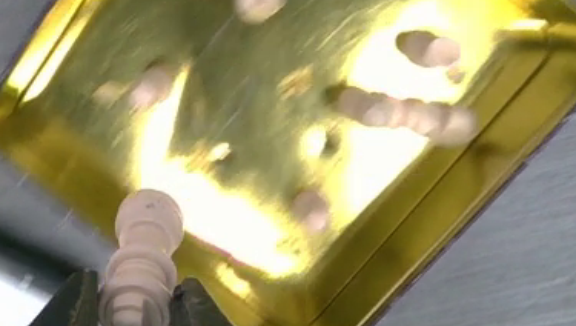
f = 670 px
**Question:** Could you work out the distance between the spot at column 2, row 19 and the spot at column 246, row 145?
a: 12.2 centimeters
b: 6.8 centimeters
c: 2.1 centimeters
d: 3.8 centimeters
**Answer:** a

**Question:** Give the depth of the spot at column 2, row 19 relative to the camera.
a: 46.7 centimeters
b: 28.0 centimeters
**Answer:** b

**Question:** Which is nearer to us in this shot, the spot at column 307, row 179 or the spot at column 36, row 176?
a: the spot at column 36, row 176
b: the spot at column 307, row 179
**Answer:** a

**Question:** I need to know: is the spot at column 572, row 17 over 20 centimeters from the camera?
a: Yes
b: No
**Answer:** a

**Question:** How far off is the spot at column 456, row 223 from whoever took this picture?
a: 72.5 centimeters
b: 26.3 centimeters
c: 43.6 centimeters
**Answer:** b

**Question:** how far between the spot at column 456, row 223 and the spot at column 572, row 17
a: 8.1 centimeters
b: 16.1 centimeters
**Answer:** a

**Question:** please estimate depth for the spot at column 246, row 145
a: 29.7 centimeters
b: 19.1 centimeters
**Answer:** a

